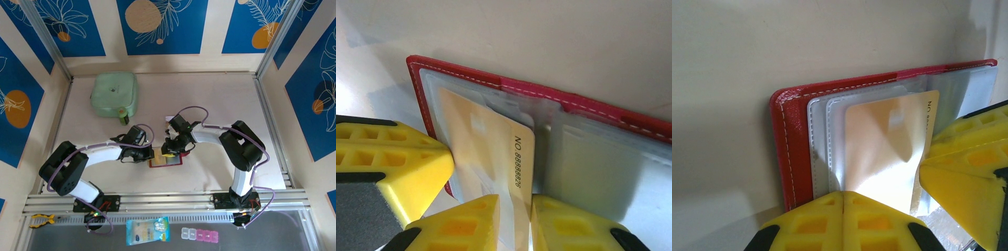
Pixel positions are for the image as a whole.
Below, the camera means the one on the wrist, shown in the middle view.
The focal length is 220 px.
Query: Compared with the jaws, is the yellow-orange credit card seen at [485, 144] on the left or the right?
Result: Left.
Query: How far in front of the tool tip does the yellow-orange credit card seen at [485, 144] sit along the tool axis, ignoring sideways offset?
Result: 1.1 centimeters.
